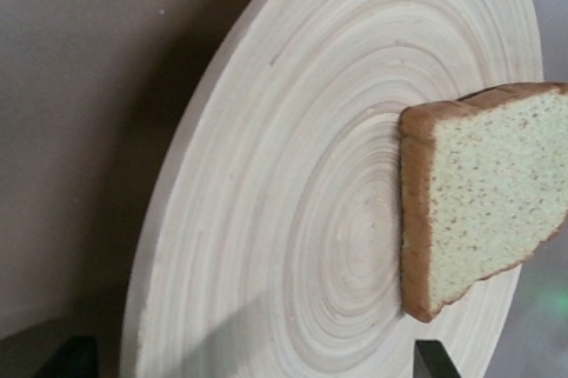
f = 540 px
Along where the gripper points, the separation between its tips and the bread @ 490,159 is 119 mm.
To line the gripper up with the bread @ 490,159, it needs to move 114 mm to the right.
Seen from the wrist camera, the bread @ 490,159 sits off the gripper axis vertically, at 46 mm up.
